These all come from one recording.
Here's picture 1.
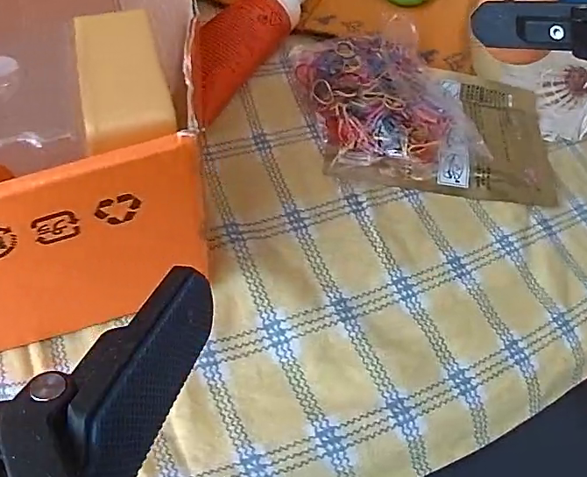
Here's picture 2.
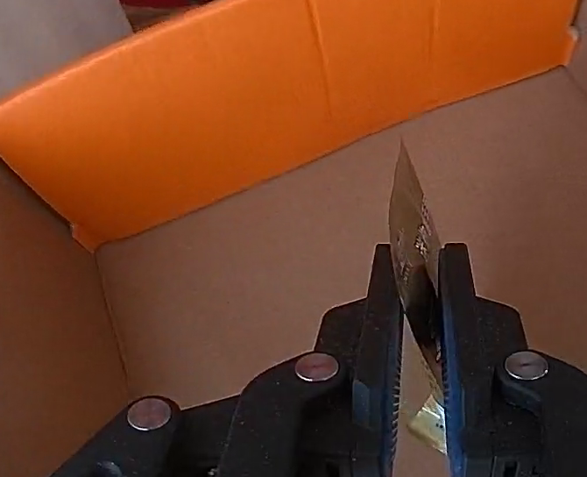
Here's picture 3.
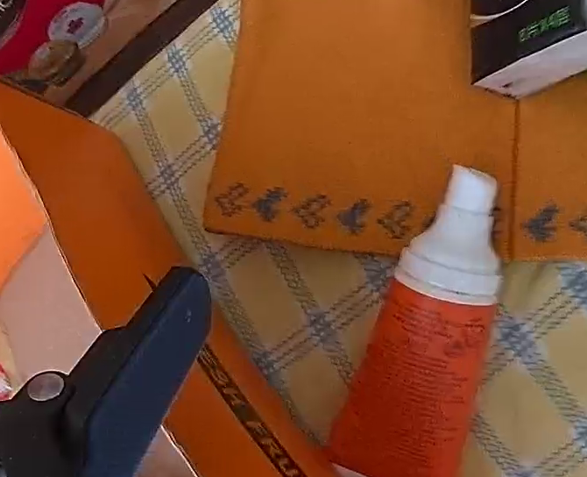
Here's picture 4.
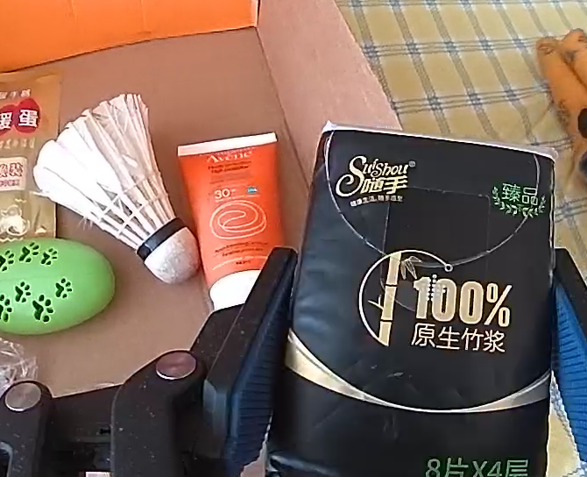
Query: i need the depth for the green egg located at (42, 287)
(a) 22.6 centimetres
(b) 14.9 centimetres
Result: (a) 22.6 centimetres
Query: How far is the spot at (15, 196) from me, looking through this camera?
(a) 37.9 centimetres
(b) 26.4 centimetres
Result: (b) 26.4 centimetres
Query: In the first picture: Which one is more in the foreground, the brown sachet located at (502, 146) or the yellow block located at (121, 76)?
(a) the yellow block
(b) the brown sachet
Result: (a) the yellow block
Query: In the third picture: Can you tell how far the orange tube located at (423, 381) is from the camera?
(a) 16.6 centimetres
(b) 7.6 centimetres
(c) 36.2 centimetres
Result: (a) 16.6 centimetres
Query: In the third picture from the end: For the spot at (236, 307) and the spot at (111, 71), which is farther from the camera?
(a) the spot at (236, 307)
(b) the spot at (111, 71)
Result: (a) the spot at (236, 307)
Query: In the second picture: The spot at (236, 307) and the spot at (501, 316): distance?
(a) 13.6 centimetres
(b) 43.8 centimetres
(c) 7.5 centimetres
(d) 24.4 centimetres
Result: (a) 13.6 centimetres
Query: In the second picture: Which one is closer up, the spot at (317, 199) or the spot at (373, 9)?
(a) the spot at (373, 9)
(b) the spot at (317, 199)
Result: (a) the spot at (373, 9)
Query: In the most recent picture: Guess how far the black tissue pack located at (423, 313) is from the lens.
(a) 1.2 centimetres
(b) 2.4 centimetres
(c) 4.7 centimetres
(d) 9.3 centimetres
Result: (d) 9.3 centimetres
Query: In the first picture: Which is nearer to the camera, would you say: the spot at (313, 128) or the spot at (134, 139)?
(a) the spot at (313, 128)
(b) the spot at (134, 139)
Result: (b) the spot at (134, 139)
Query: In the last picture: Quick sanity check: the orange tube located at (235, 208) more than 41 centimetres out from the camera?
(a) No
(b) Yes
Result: (a) No
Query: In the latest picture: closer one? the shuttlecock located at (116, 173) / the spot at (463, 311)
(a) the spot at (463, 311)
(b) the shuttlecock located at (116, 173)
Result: (a) the spot at (463, 311)
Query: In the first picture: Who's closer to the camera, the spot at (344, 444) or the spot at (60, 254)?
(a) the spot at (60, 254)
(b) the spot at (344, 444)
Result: (a) the spot at (60, 254)
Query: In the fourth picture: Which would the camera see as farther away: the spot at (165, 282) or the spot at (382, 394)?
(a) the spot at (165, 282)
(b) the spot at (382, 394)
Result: (a) the spot at (165, 282)
